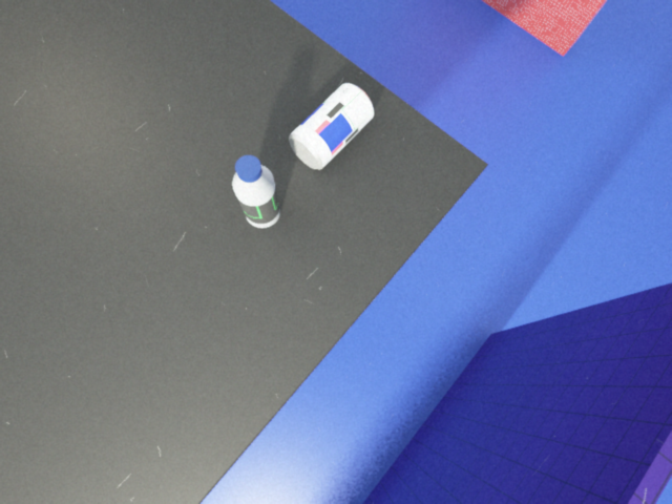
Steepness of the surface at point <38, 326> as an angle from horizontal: 0°
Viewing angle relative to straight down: 16°
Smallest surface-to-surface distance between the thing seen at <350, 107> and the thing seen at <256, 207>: 71 millimeters
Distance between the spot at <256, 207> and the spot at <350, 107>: 203 millimeters
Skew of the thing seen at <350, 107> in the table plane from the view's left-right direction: 48°
